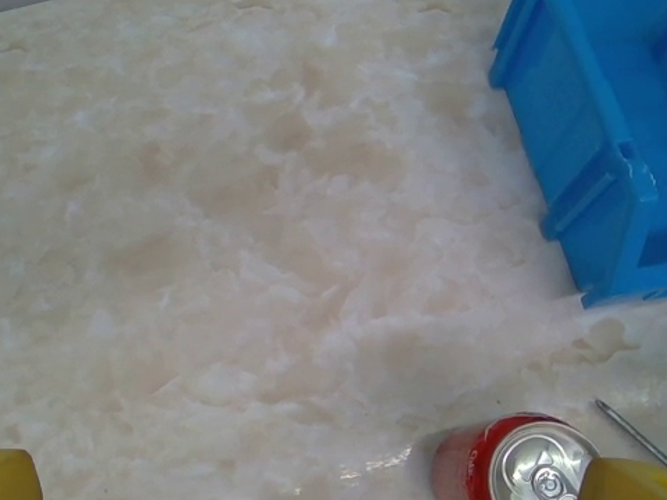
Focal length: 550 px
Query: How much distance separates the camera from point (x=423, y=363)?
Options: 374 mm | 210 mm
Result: 374 mm
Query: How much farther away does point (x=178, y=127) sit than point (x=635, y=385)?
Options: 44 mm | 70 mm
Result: 70 mm
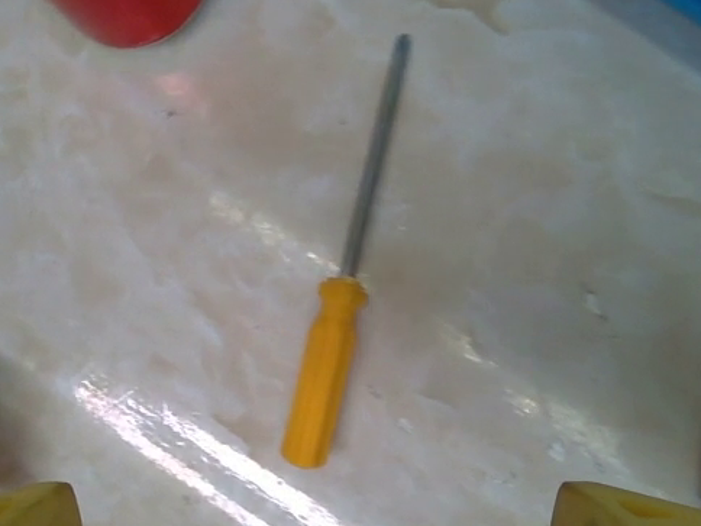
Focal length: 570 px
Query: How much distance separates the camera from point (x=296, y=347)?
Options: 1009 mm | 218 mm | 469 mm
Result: 218 mm
